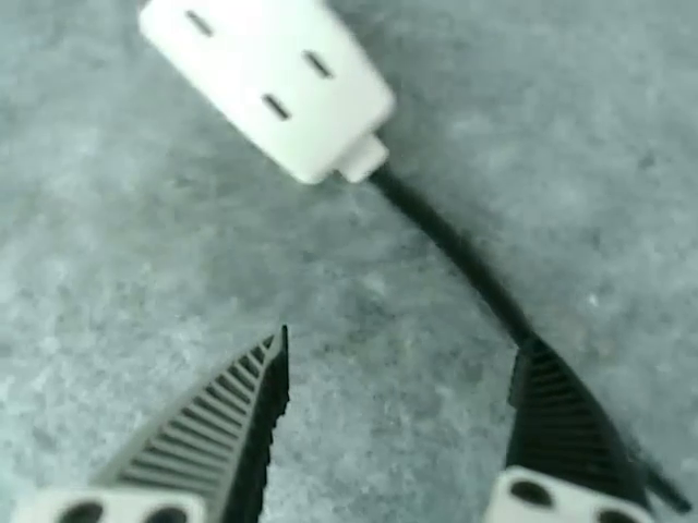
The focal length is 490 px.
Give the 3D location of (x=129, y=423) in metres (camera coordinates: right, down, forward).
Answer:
(-0.055, 0.044, 0.130)

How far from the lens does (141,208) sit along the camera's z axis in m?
0.116

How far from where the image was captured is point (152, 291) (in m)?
0.121

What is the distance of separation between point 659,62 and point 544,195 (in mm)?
35

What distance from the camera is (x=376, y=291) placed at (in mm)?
117

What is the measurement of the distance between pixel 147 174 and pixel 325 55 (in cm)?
5.0

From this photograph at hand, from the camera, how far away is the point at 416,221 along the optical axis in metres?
0.113

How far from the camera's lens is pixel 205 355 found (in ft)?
0.408

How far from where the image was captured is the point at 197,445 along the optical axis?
0.282 ft

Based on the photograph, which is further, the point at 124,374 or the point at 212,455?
the point at 124,374

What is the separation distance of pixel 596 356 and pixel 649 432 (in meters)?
0.026

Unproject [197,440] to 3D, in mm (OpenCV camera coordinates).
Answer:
(-25, 32, 87)

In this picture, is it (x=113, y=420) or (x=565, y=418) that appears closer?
(x=565, y=418)

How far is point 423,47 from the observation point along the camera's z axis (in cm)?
10.5

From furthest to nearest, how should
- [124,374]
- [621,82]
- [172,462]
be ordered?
[124,374] → [621,82] → [172,462]

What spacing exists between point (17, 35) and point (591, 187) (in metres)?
0.130

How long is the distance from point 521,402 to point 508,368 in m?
0.021

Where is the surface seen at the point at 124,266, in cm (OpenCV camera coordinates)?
(-5.2, 0.2, 12.0)

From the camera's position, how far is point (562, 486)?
2.94 inches

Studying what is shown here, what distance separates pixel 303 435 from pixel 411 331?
39 mm

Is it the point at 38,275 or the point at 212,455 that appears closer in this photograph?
the point at 212,455

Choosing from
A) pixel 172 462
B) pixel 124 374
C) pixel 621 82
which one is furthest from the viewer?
pixel 124 374

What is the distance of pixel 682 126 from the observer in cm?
10.6
